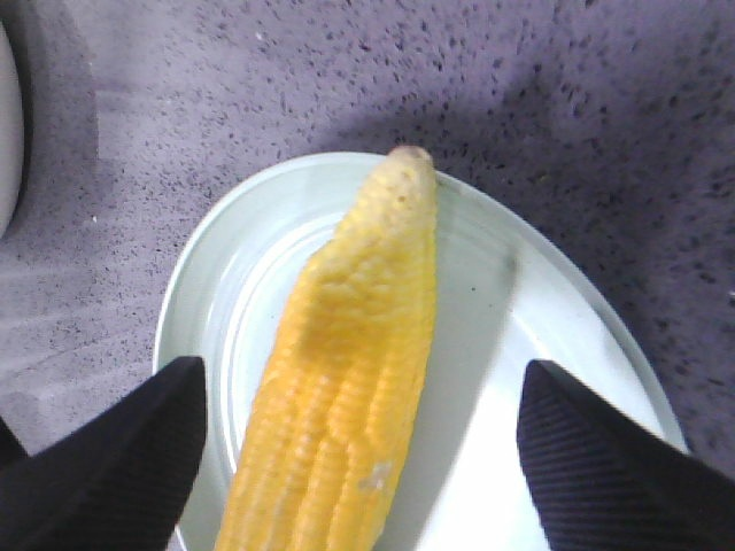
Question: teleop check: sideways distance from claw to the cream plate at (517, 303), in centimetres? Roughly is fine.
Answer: 4 centimetres to the right, more or less.

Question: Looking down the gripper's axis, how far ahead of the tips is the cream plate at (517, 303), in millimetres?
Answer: Approx. 34 millimetres.

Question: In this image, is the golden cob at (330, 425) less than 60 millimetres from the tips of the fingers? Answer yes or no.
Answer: yes

